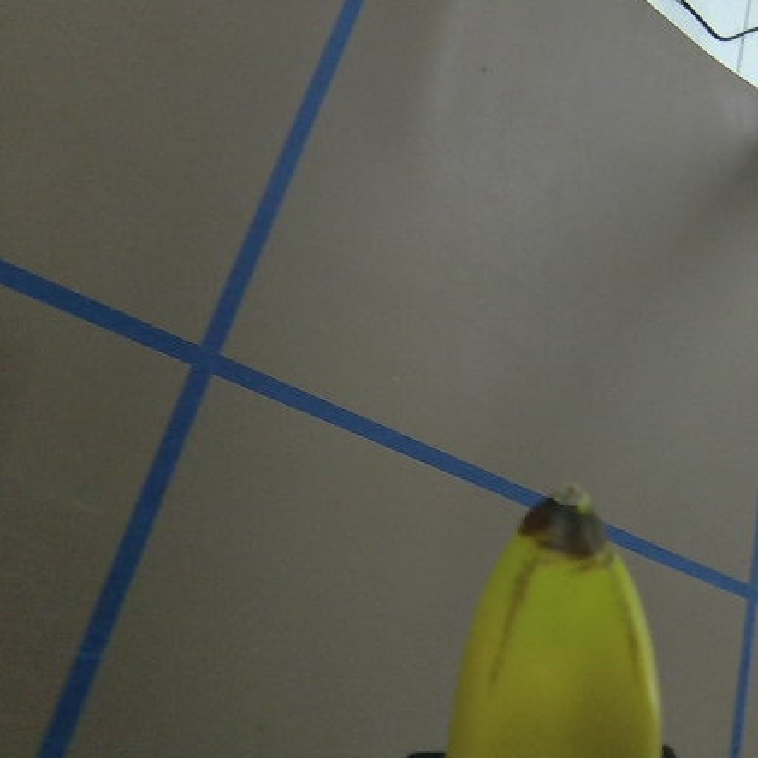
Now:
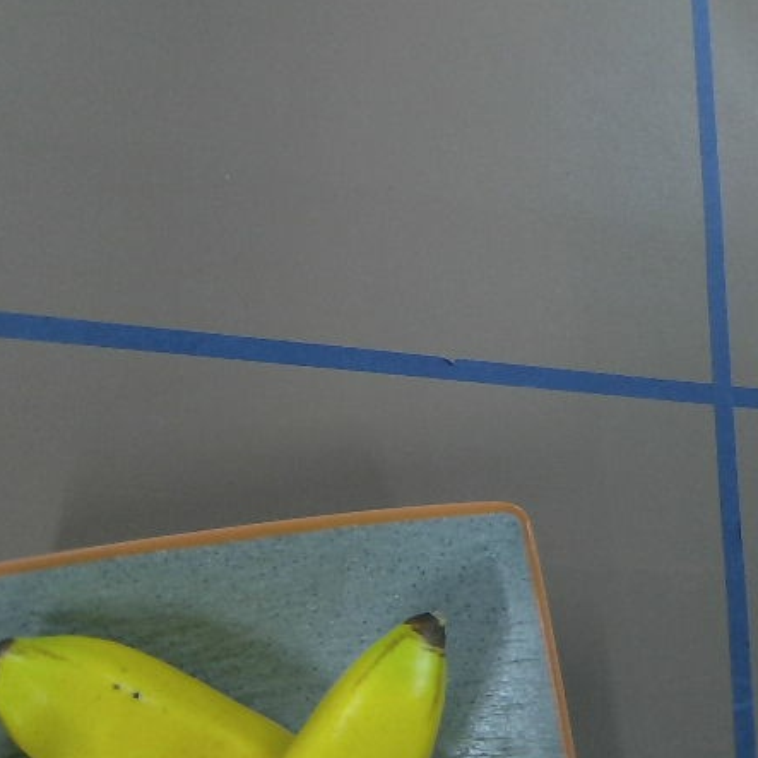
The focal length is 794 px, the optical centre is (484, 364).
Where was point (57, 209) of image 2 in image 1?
out of view
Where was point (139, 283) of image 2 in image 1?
out of view
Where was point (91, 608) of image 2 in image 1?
out of view
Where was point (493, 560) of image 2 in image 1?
out of view
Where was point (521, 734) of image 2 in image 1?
out of view
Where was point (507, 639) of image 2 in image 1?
out of view
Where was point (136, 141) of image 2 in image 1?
out of view
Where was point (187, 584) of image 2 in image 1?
out of view
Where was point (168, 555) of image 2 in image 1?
out of view
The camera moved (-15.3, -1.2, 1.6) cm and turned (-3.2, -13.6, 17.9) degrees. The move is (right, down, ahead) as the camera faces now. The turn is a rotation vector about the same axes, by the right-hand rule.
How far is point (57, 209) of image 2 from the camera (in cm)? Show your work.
Same point in image 1: out of view, so can't triangulate
Depth: about 31.8 cm
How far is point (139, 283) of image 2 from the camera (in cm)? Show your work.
Same point in image 1: out of view, so can't triangulate
Depth: about 32.0 cm
